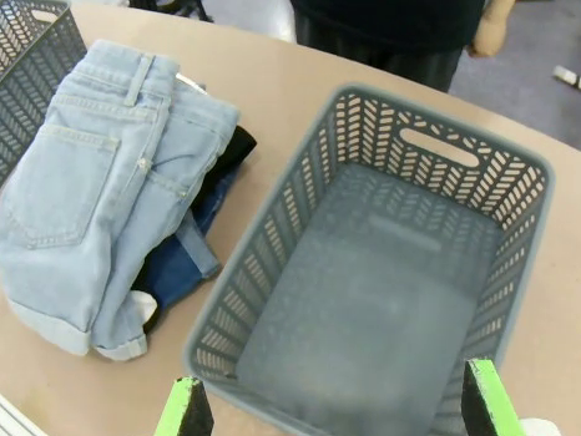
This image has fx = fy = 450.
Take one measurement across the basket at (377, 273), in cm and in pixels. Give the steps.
True span ≈ 21.9 cm
Opposite edges: (250, 226), (509, 333)
Span in pixels = √((509 - 250)² + (333 - 226)²) = 280 px
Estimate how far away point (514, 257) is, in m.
0.397
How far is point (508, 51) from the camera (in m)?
1.803
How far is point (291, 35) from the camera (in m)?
1.761
